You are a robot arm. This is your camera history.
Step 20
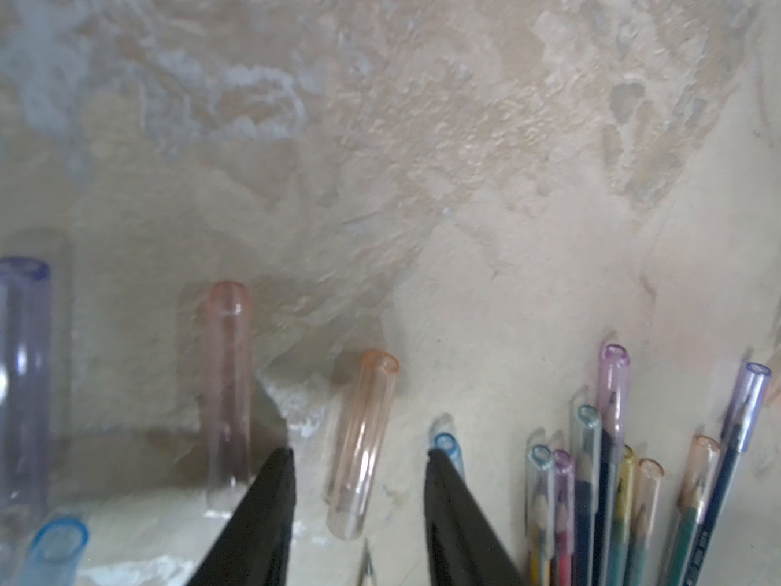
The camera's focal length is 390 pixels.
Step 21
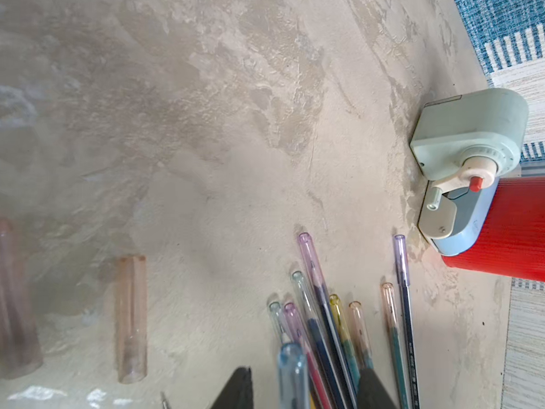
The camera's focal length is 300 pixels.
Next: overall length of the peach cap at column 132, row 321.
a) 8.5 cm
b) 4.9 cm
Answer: b) 4.9 cm
